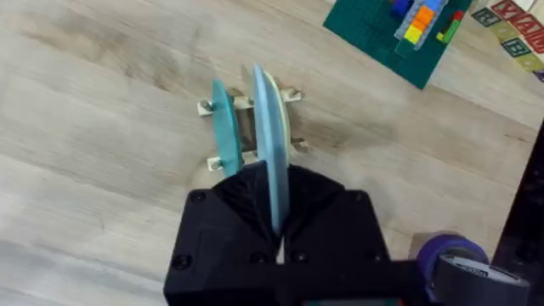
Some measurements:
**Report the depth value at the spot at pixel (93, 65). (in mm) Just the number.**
367

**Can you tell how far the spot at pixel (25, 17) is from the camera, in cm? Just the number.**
35.5

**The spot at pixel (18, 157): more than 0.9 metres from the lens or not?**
Nope.

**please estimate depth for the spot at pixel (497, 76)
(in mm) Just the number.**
440

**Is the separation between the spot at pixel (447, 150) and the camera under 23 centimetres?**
Nope.

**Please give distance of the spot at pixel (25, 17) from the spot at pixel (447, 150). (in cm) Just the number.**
55.4

